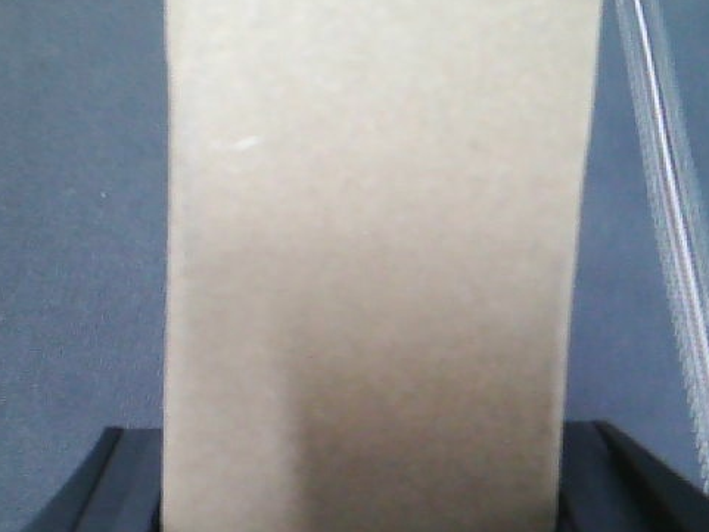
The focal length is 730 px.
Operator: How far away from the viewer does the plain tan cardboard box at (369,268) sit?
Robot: It's 79 millimeters away.
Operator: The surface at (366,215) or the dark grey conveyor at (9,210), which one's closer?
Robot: The surface at (366,215) sits closer.
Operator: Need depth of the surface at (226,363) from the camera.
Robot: Depth: 81 millimeters.
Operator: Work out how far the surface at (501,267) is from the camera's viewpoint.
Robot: Somewhere near 79 millimeters.
